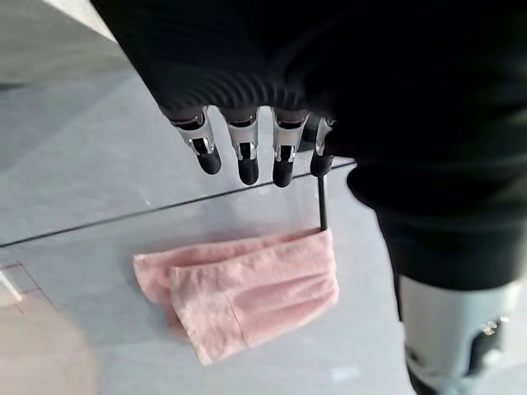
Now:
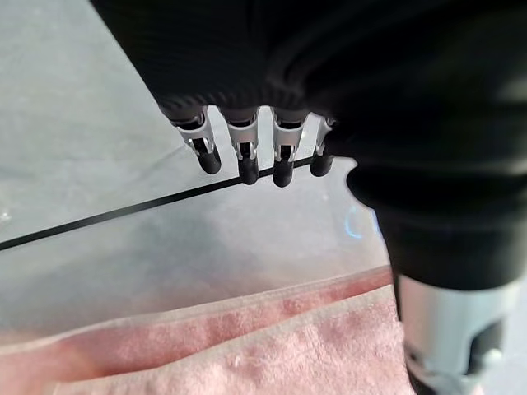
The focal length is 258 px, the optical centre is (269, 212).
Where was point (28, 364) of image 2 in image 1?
[160, 262]
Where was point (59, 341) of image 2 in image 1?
[173, 254]
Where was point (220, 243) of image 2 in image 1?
[235, 215]
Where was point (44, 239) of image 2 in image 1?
[156, 211]
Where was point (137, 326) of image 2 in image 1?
[204, 249]
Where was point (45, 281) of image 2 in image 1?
[157, 228]
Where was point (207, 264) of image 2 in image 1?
[229, 223]
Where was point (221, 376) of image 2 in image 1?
[239, 267]
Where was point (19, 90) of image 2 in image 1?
[145, 145]
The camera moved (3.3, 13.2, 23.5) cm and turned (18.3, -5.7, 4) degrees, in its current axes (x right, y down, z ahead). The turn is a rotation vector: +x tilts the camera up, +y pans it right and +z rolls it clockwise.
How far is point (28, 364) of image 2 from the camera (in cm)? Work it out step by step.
In image 1: (160, 262)
Lens distortion: small
Without the rotation = (160, 262) rotated by (-18.3, 5.7, -4) degrees = (185, 360)
Disparity in x = 185 − 28 = 157 px
Pixels from centre = 185 − 269 = -84 px
Depth = (focal length × move right − pixels from centre × move ahead) ÷ disparity = (258 × 3.3 − (-84) × 23.5) ÷ 157 = (851.4 − (-1974)) ÷ 157 = 2825.4 ÷ 157 = 18.0 cm
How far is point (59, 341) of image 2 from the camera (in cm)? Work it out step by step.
In image 1: (173, 254)
Lens distortion: small
Without the rotation = (173, 254) rotated by (-18.3, 5.7, -4) degrees = (199, 350)
Disparity in x = 199 − 59 = 140 px
Pixels from centre = 199 − 269 = -70 px
Depth = (focal length × move right − pixels from centre × move ahead) ÷ disparity = (258 × 3.3 − (-70) × 23.5) ÷ 140 = (851.4 − (-1645)) ÷ 140 = 2496.4 ÷ 140 = 17.8 cm
